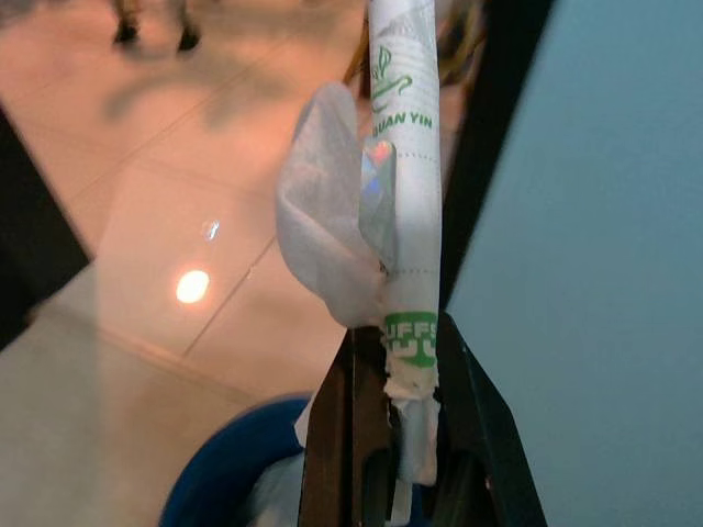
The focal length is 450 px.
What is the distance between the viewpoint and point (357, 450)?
6.5 cm

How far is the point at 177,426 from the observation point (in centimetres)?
82.1

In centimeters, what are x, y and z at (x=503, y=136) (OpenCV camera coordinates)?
(9.1, -7.3, 26.5)

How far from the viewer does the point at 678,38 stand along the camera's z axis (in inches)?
7.77

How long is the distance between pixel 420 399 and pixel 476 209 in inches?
10.23

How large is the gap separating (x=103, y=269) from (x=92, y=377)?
0.869ft

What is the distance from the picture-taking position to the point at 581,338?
36.1 cm

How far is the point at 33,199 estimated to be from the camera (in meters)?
0.86

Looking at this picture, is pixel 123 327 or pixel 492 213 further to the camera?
pixel 123 327

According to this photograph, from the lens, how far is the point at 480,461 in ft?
0.21

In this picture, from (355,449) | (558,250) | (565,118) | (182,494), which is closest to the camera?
(355,449)

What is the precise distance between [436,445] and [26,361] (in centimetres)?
104.2

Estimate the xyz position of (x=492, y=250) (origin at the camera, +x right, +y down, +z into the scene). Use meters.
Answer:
(0.106, -0.007, 0.336)

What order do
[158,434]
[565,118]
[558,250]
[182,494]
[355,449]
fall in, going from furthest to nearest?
[158,434] → [182,494] → [558,250] → [565,118] → [355,449]

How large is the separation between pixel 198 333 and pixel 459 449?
3.058 feet

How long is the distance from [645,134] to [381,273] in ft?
0.73

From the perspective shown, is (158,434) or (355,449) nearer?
(355,449)

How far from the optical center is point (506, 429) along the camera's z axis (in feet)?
0.23

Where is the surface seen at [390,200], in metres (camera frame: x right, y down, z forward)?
(0.007, -0.010, 0.075)

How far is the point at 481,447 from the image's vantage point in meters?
0.07

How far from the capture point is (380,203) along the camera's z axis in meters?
0.07
